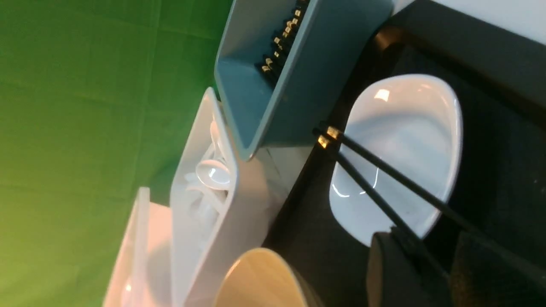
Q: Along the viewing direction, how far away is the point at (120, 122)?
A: From where the picture was taken, the point at (120, 122) is about 66.2cm away.
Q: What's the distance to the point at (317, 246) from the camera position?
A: As far as I can tell, the point at (317, 246) is 39.8cm from the camera.
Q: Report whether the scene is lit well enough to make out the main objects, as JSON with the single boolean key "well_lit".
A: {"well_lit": true}
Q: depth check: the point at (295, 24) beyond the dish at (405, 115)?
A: yes
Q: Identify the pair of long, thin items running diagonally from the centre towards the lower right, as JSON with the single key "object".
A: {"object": "dark chopsticks with gold bands"}
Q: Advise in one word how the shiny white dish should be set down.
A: Gently
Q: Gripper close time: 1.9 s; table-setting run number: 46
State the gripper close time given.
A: 1.9 s
